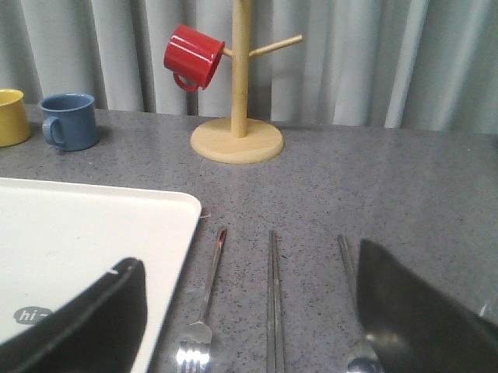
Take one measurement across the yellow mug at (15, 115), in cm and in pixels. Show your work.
Physical span ≈ 8.8 cm
Endpoints: (15, 89), (15, 144)
Span in the image = 144 − 89 = 55 px
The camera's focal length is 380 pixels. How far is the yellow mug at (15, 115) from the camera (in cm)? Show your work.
Depth = focal length × physical span ÷ span in the image = 380 × 8.8 ÷ 55 = 60.8 cm
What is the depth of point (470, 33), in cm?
59.6
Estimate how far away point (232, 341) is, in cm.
31.0
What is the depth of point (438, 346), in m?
0.073
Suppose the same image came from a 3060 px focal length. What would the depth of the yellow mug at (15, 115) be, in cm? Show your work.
Depth = focal length × physical span ÷ span in the image = 3060 × 8.8 ÷ 55 = 489.6 cm
